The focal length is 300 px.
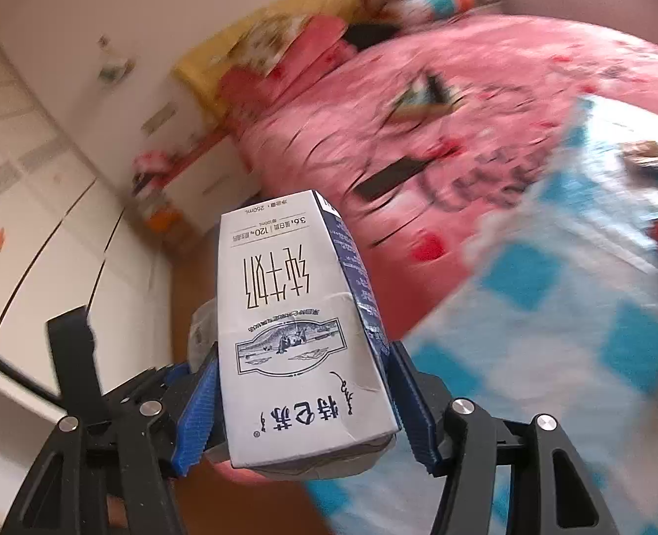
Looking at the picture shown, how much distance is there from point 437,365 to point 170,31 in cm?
215.2

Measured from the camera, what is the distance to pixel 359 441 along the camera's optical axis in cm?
7.9

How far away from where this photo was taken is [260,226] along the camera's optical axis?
5.68 inches

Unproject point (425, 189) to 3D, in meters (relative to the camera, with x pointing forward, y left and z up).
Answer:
(0.451, -0.152, 0.122)

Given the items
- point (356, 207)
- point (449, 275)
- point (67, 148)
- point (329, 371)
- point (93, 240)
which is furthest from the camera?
point (67, 148)

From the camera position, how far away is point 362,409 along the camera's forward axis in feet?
0.274

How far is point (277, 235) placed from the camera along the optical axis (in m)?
0.137

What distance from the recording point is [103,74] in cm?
114.6

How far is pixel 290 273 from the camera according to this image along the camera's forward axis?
4.73 inches

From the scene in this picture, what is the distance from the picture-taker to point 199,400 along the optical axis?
0.254ft

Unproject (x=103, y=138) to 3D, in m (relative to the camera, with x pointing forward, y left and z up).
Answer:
(1.446, 1.457, 0.860)

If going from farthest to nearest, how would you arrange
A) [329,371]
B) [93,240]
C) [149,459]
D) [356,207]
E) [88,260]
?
[93,240] > [88,260] > [356,207] > [329,371] > [149,459]

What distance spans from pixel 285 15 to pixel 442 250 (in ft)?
5.003

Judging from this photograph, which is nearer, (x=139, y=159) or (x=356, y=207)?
(x=356, y=207)

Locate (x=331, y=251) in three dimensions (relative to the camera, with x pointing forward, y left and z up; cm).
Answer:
(12.5, -0.1, 0.7)

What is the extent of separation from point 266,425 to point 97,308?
50.21 inches

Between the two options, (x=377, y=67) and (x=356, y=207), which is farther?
(x=377, y=67)

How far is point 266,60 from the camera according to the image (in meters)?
1.167

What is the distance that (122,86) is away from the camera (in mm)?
1328

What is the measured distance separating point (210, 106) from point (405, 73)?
123.5cm

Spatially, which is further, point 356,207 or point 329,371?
point 356,207

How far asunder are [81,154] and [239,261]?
2.185 m

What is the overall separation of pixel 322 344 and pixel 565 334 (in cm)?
16.8
